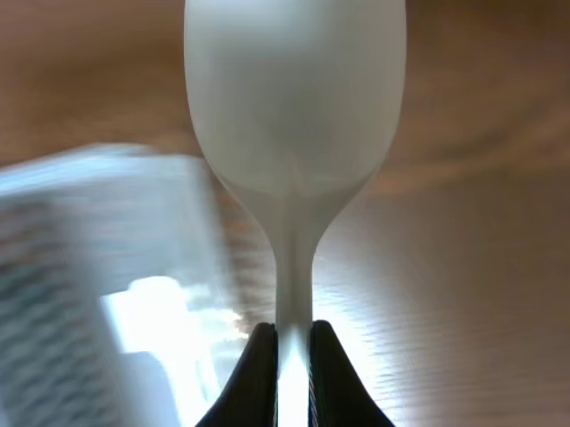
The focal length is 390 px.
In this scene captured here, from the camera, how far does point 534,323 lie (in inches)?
9.25

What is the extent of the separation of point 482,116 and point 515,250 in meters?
0.08

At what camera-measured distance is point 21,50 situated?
0.23 metres

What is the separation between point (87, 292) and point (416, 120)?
235 mm

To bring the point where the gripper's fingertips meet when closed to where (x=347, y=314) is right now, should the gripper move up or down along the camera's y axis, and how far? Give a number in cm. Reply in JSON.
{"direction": "down", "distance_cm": 3.1}

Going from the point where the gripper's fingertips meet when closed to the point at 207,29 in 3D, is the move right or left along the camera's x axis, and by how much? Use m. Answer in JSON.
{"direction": "left", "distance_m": 0.027}

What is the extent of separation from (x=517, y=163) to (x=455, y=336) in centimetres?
11.2

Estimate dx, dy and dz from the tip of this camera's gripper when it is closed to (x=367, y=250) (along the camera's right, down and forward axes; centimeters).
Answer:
(5.0, -1.1, 14.1)

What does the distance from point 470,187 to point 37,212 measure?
0.882 feet

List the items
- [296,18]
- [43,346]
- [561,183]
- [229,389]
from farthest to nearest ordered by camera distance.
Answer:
1. [43,346]
2. [561,183]
3. [296,18]
4. [229,389]

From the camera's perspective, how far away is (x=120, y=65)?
22.6 cm

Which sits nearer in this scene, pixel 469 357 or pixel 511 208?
pixel 511 208

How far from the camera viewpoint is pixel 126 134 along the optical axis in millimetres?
235

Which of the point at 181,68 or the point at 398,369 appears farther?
the point at 398,369

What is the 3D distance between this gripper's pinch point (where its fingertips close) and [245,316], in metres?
0.16

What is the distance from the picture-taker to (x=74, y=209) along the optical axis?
24.7cm

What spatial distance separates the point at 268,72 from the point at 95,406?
0.27 meters

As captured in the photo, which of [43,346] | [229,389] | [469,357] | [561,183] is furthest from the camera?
[43,346]

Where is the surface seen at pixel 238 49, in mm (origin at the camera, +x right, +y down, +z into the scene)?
(-16, -57, 132)

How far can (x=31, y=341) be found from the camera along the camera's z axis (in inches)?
10.60

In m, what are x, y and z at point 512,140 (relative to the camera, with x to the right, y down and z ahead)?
(0.126, -0.041, 0.212)

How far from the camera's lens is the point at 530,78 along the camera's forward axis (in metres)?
0.20

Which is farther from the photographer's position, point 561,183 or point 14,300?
point 14,300

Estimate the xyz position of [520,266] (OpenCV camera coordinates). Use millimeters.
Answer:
(141, 31, 228)

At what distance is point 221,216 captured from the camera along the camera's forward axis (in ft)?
0.79

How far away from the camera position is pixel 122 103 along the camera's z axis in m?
0.23

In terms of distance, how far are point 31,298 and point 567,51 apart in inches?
14.05
